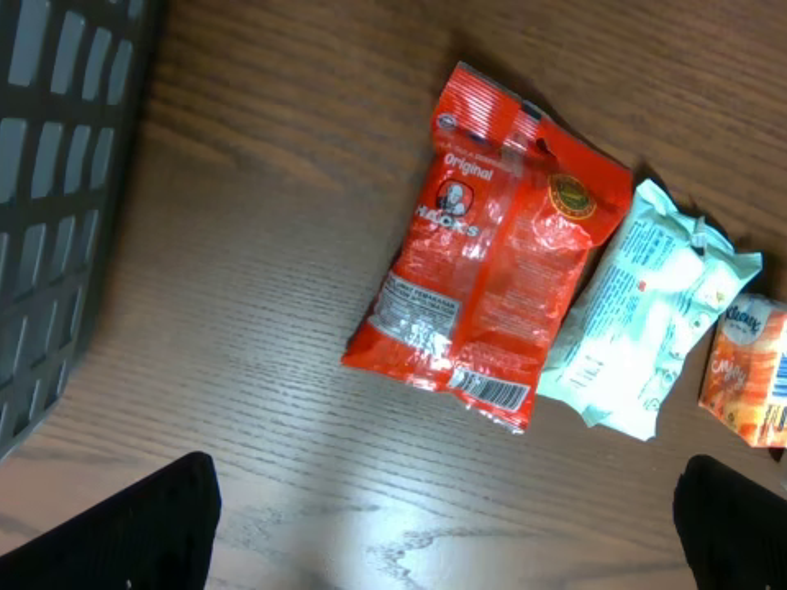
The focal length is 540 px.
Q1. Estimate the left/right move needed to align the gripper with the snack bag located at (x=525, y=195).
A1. Right 40 mm

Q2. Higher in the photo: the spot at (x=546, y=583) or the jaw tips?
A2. The jaw tips

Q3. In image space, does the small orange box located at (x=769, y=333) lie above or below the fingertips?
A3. Above

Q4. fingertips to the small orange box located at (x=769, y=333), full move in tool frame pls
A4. Right 168 mm, down 65 mm, forward 165 mm

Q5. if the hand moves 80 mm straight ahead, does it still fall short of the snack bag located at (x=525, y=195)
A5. Yes

